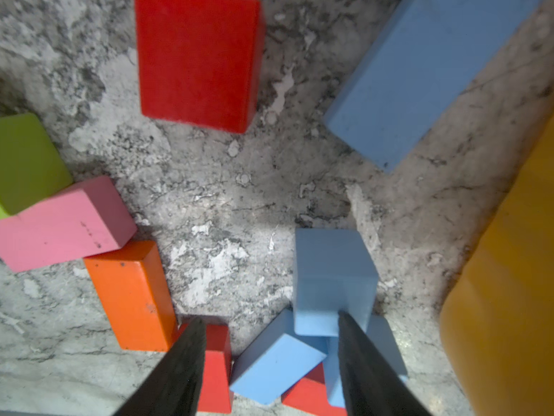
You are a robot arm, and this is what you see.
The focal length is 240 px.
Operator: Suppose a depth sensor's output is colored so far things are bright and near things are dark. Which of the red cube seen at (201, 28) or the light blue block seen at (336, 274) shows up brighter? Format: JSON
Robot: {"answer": "the light blue block"}
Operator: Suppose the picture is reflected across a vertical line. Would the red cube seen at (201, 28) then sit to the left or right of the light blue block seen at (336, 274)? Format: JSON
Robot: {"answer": "right"}
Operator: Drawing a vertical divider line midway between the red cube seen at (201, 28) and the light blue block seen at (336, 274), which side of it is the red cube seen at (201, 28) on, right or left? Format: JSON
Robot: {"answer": "left"}
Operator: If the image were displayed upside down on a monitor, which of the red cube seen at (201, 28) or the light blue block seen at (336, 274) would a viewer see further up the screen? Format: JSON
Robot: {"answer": "the light blue block"}
